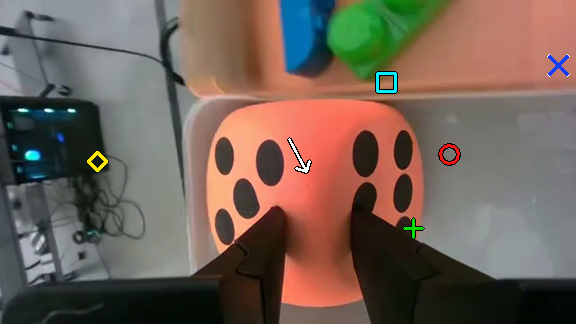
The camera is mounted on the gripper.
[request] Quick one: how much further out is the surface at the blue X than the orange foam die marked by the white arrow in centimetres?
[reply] It's 3.8 cm deeper.
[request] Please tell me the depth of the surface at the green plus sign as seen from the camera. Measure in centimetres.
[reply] I'd say 12.9 cm.
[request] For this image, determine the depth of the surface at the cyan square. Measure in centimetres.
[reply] About 16.9 cm.
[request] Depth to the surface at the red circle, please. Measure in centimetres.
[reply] Estimated at 15.8 cm.
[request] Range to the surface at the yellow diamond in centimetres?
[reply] It's about 191.3 cm away.
